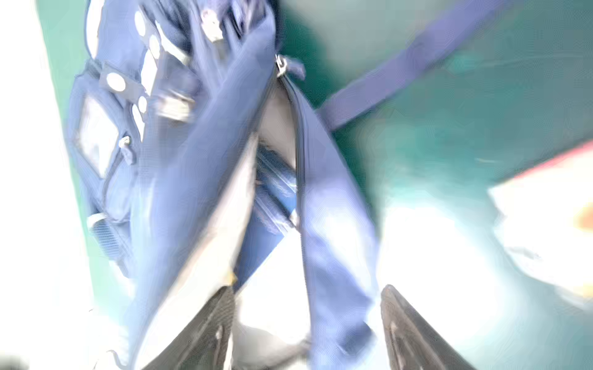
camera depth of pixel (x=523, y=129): 5.6in
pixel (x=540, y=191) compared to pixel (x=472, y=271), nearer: pixel (x=540, y=191)
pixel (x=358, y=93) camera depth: 7.4in
